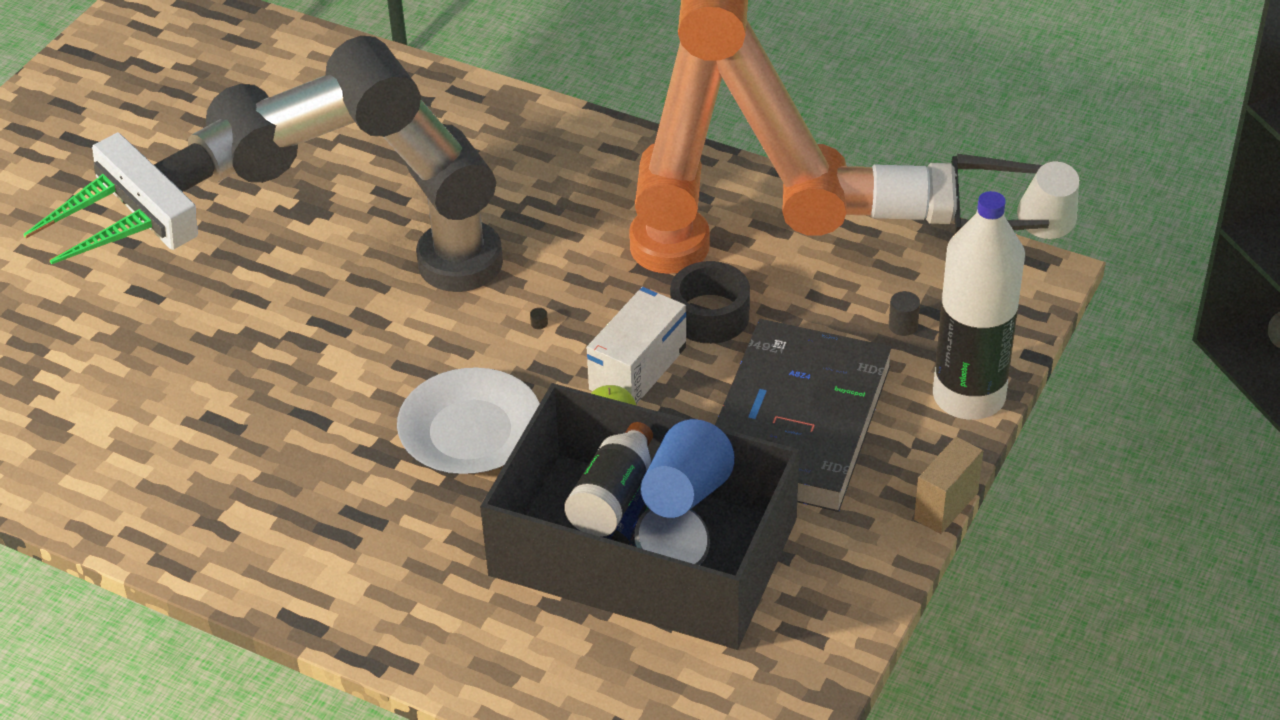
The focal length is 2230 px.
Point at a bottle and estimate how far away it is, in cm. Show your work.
Pixel: (610, 481)
Opposite edges: (590, 464), (636, 491)
Apparent size = √((636 - 590)² + (491 - 464)²) = 53 px
Real size ≈ 5.8 cm
Depth = focal length × real size / apparent size = 2230 × 5.8 / 53 = 244.0 cm
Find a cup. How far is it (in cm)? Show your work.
Pixel: (687, 467)
Opposite edges: (661, 445), (709, 493)
Apparent size = √((709 - 661)² + (493 - 445)²) = 68 px
Real size ≈ 7.5 cm
Depth = focal length × real size / apparent size = 2230 × 7.5 / 68 = 246.0 cm
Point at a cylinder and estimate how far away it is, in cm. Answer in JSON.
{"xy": [904, 313], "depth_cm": 275.1}
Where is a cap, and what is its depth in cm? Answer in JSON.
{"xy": [538, 318], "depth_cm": 279.1}
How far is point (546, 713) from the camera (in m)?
2.391
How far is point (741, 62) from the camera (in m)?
2.637
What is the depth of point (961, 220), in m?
2.760
